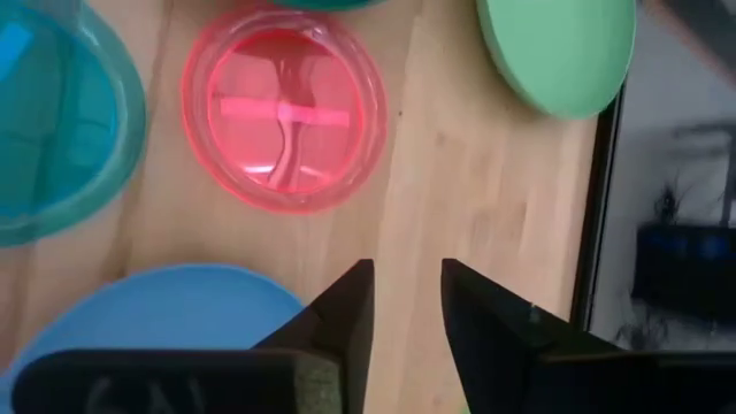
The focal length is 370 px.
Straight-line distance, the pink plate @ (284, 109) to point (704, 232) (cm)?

262.1 centimeters.

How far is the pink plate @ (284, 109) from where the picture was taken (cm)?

27.6 centimeters.

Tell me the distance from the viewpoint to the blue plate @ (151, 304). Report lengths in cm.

23.4 centimeters.

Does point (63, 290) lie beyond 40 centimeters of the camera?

No.

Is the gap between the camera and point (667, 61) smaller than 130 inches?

Yes.

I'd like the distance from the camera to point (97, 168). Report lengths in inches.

8.8 inches.

